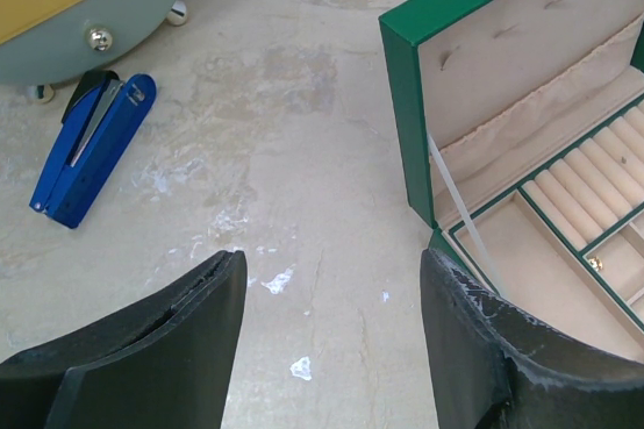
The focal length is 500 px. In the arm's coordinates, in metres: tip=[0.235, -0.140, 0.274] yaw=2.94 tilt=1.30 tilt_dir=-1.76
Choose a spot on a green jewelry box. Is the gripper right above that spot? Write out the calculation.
Green jewelry box: pixel (584, 194)
Where the gripper would land: (356, 362)
Gap right in the image ≈ 0.171 m
Gap up in the image ≈ 0.113 m
Image right, in the arm's axes = (cos(yaw), sin(yaw)) = (cos(2.94), sin(2.94)) = (-0.980, 0.200)
Image up, in the arm's axes = (-sin(yaw), cos(yaw)) = (-0.200, -0.980)
Move = gap right × image right + gap up × image up = 0.171 × (-0.980, 0.200) + 0.113 × (-0.200, -0.980) = (-0.190, -0.077) m
New position = tip + move = (0.235, -0.140) + (-0.190, -0.077) = (0.045, -0.217) m
Distance to move = √((-0.190)² + (-0.077)²) = 0.205 m
Lined up (within 0.02 m)? 0.205 ≥ 0.02, so no
